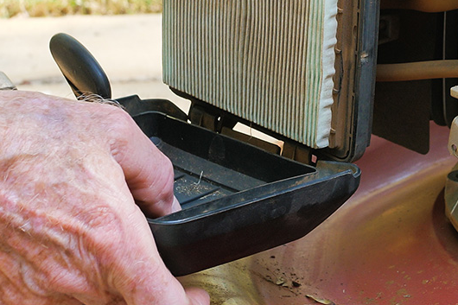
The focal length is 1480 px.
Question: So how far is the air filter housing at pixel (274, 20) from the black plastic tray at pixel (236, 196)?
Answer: approx. 9.4 centimetres

